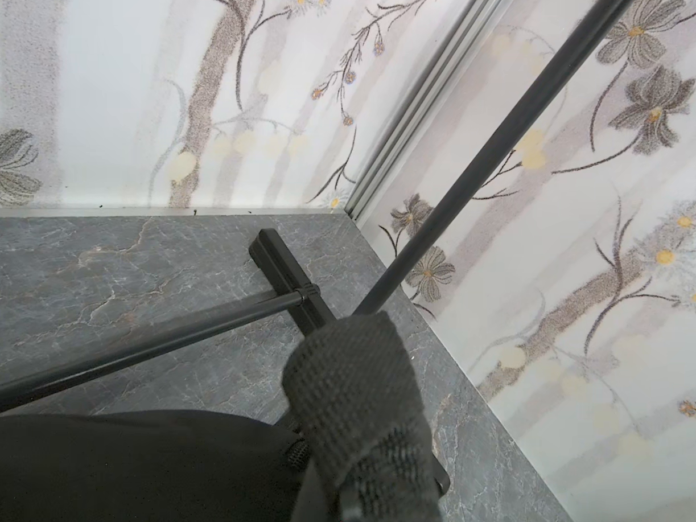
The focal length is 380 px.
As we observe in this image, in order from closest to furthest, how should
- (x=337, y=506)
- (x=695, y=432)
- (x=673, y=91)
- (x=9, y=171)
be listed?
(x=337, y=506)
(x=9, y=171)
(x=673, y=91)
(x=695, y=432)

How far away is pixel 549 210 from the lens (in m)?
0.59

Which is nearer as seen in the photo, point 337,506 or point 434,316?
point 337,506

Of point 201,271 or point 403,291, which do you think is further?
point 403,291

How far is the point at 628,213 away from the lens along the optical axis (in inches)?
20.81

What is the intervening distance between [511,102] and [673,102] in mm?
207

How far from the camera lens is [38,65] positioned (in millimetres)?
352

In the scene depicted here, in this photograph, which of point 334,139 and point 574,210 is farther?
point 334,139

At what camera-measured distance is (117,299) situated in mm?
397

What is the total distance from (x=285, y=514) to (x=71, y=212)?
411mm

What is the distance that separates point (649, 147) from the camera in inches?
19.82

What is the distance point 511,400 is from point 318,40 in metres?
0.62

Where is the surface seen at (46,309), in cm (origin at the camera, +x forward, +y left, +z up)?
(35.4, 27.5, -4.0)

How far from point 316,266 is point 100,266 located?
0.30m

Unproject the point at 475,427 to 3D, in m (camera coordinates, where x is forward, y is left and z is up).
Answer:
(0.578, -0.187, -0.224)

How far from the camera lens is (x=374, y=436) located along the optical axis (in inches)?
3.01

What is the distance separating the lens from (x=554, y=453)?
63.4cm

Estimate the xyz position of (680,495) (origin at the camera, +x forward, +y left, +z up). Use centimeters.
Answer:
(53.6, -44.8, -29.3)

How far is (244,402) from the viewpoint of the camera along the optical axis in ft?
1.32

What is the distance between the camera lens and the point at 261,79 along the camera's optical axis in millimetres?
491

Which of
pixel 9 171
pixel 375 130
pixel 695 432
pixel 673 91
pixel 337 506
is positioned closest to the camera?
pixel 337 506

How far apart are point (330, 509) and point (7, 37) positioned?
1.493ft

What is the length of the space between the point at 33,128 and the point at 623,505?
2.885 feet
